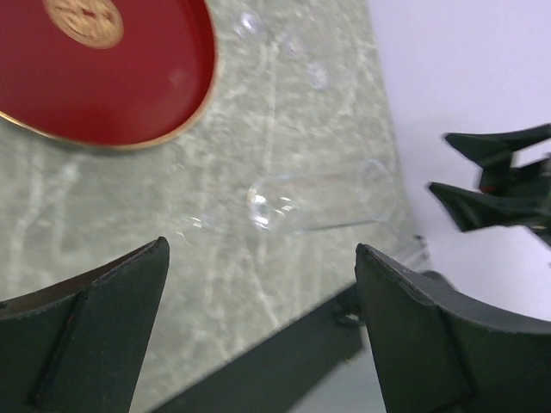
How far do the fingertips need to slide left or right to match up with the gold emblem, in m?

left: 0.192

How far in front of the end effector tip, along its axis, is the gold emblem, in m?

0.295

